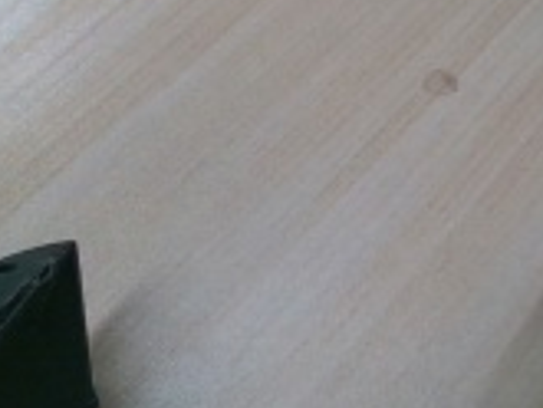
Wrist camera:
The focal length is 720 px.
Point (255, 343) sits 110 millimetres from the camera.
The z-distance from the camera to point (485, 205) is 121 millimetres.
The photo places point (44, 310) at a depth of 81 millimetres.
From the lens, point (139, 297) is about 116 millimetres away.
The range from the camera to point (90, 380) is 106 millimetres.
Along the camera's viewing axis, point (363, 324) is 111 millimetres out.
